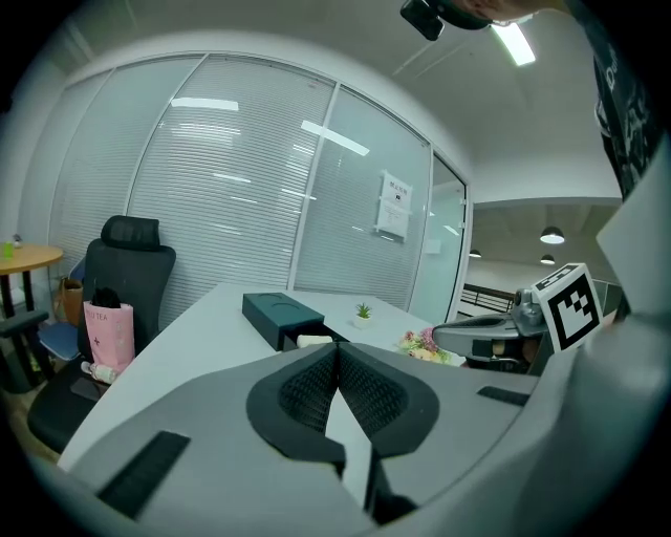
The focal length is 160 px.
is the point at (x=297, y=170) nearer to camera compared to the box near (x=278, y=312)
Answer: No
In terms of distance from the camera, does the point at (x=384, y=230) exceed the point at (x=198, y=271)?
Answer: Yes
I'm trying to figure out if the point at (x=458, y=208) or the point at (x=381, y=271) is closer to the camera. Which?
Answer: The point at (x=381, y=271)
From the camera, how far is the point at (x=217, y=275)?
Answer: 77.1 cm
